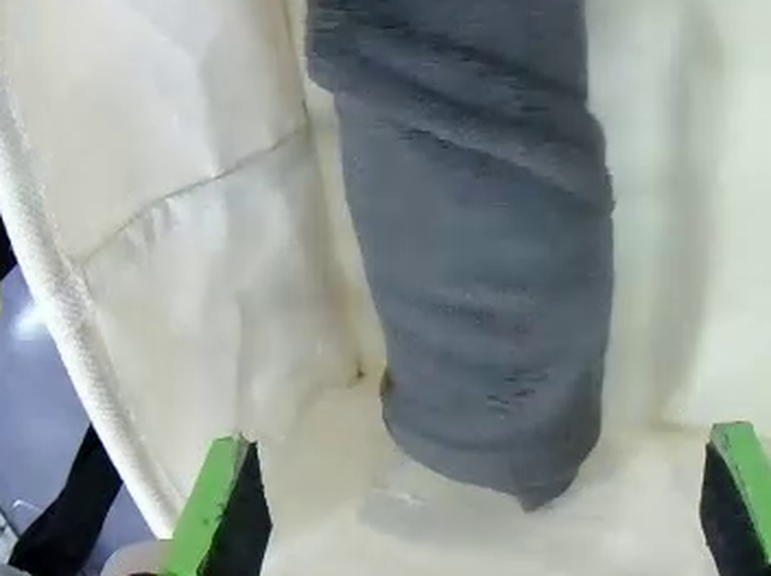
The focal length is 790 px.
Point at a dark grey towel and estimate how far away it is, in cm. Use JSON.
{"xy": [446, 1], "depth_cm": 18.3}
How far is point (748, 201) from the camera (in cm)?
25.6
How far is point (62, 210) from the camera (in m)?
0.19
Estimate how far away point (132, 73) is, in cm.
20.7
